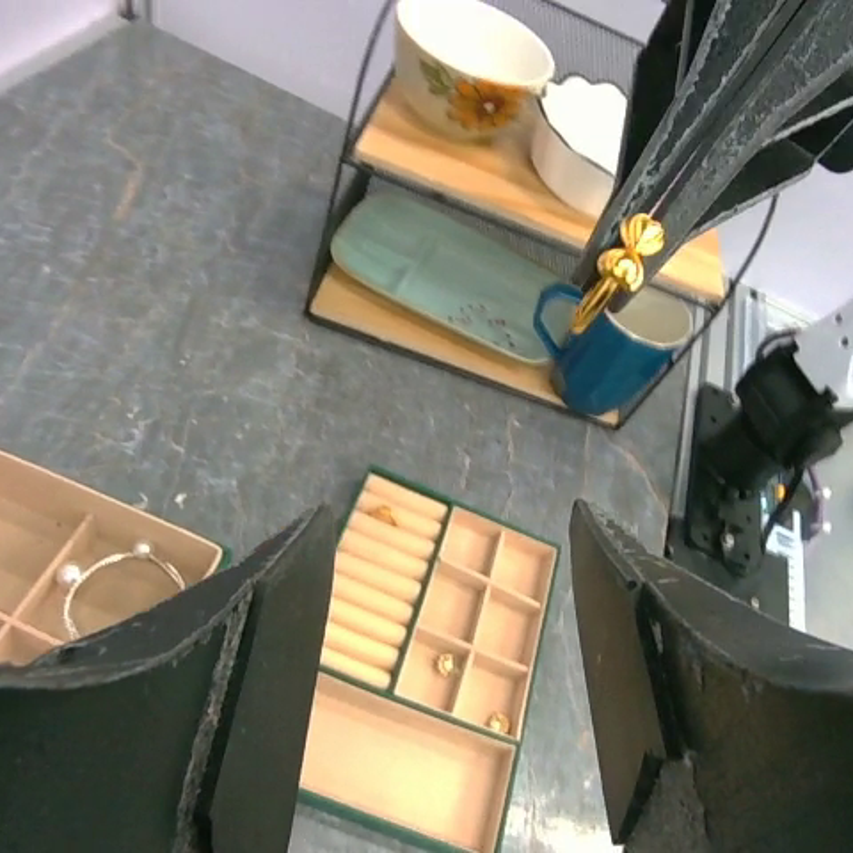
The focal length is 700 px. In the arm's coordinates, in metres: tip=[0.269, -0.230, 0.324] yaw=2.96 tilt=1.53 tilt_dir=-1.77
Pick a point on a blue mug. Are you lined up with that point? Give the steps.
Blue mug: pixel (608, 356)
Where the gripper would land if it went straight down: (301, 784)
Error right in the image ≈ 0.191 m
Error up in the image ≈ 0.296 m
Image right, in the arm's axes = (cos(yaw), sin(yaw)) = (cos(2.96), sin(2.96)) = (-0.984, 0.181)
Image up, in the arm's axes = (-sin(yaw), cos(yaw)) = (-0.181, -0.984)
Move = error right · image right + error up · image up = 0.191 · (-0.984, 0.181) + 0.296 · (-0.181, -0.984) = (-0.242, -0.257) m
Target = tip + move = (0.269, -0.230) + (-0.242, -0.257) = (0.027, -0.487) m
Length of the move = √((-0.242)² + (-0.257)²) = 0.353 m
Lined up (within 0.02 m)? 0.353 ≥ 0.02, so no
